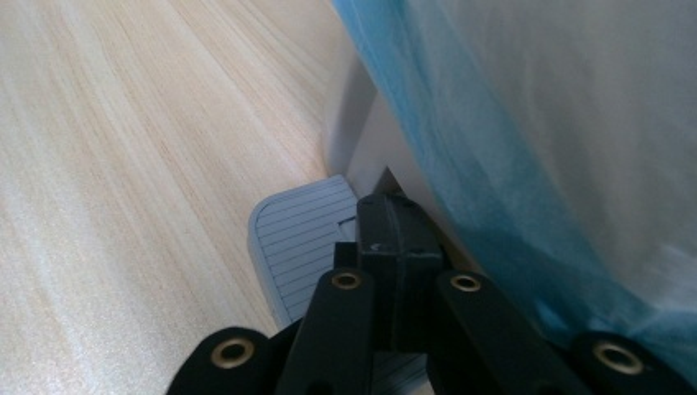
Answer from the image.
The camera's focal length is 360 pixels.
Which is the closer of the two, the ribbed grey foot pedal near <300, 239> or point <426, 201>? point <426, 201>
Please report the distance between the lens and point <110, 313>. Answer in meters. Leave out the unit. 0.093
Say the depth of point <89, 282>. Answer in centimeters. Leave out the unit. 9.5
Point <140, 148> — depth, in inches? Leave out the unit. 4.7
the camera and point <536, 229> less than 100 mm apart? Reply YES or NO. YES
